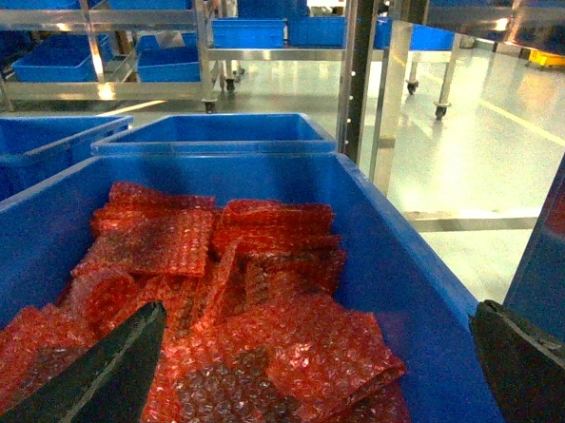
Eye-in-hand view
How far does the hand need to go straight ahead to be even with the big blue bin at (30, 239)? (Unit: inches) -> 8.6 in.
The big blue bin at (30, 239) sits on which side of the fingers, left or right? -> Left.
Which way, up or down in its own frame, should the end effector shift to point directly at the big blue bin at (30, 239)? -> Down.
